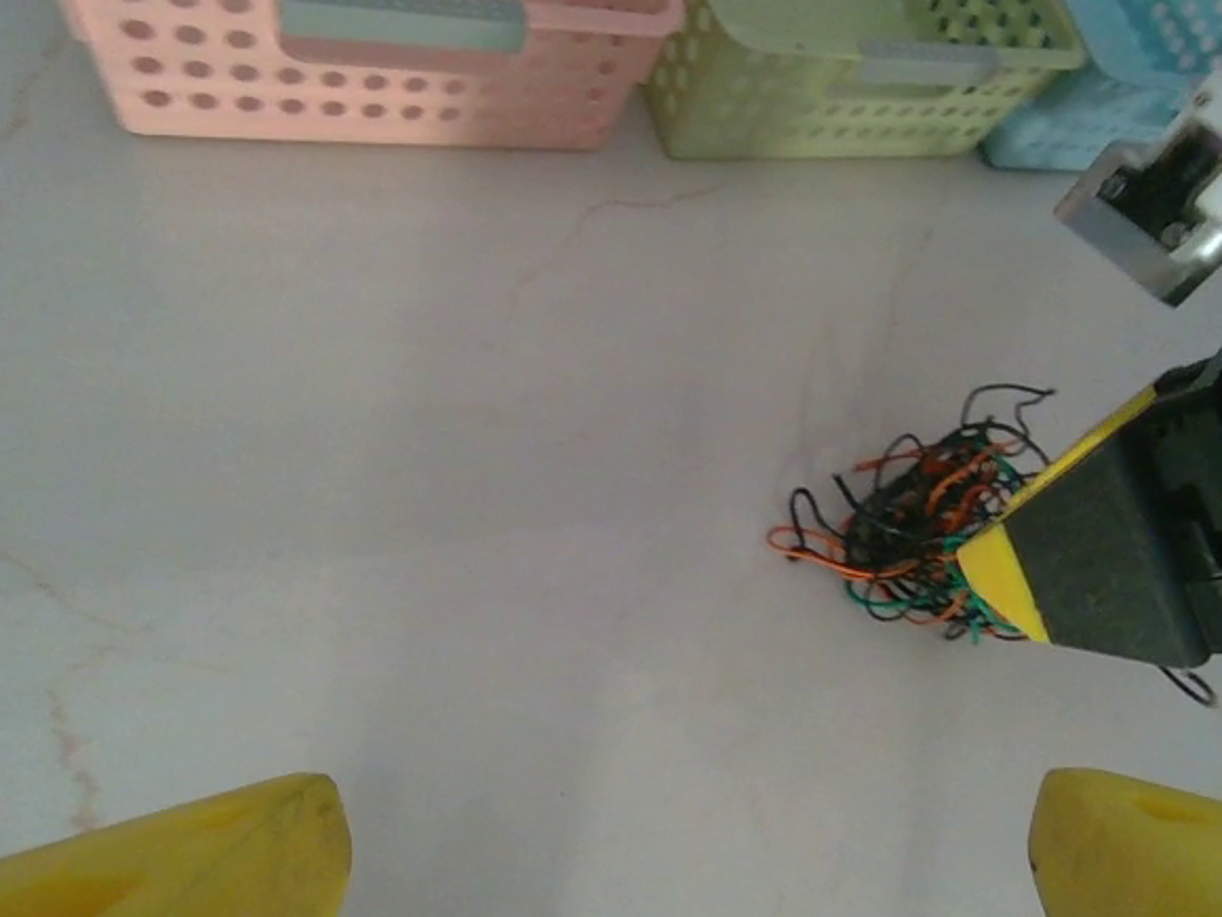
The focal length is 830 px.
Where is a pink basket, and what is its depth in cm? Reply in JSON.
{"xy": [190, 68], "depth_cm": 27.8}
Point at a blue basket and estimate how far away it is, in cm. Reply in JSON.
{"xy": [1153, 79], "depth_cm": 41.2}
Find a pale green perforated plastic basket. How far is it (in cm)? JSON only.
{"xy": [765, 79], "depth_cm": 34.8}
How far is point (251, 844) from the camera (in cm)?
7.7
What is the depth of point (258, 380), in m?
0.296
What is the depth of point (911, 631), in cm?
35.8
